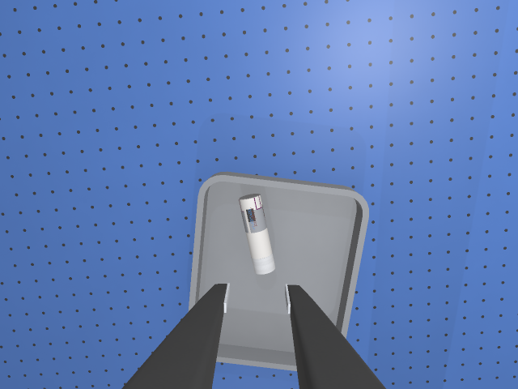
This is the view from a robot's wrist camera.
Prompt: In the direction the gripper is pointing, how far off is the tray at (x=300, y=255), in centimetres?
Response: 11.8 centimetres

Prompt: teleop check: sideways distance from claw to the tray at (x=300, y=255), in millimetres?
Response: 37 millimetres right

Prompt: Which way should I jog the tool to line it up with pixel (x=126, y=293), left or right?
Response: left

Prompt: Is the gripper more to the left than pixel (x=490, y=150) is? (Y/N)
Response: Y

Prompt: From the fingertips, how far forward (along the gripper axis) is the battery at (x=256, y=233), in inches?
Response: 4.0 inches

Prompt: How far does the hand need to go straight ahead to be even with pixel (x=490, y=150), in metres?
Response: 0.122 metres

